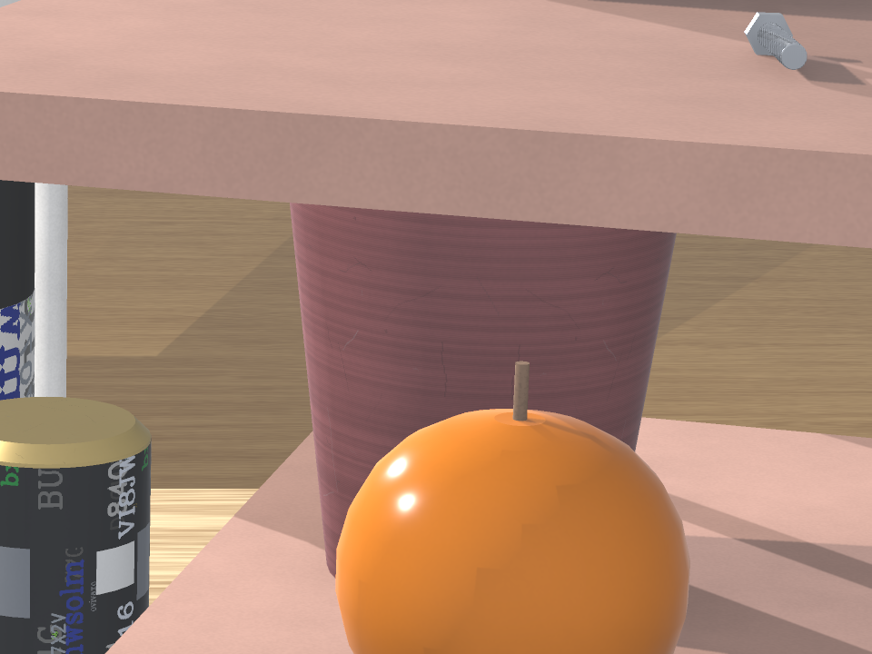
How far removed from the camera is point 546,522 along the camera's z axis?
48.7 centimetres

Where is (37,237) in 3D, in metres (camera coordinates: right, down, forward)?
(-0.131, -0.029, 0.954)

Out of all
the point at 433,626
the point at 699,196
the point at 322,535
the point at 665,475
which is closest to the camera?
the point at 699,196

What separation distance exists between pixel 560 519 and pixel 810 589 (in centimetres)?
13.2

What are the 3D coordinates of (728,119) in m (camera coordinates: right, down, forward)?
(0.039, -0.028, 0.387)

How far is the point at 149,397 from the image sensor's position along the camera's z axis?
12.117 feet

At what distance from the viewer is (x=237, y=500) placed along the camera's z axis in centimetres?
113.1

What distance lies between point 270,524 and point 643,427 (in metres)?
0.13

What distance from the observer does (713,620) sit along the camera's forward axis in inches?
22.99

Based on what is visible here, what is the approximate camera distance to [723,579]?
609 millimetres

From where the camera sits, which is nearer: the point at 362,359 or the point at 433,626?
the point at 433,626

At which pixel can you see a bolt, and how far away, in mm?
(775,40), 432 mm

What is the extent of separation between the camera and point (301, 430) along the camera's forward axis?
3573 mm

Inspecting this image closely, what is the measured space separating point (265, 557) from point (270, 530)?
1.8 centimetres

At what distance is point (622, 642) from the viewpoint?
49.2 centimetres

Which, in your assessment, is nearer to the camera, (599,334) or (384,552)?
(384,552)

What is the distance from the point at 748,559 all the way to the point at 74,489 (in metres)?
0.19

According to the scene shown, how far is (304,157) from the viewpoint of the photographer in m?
0.38
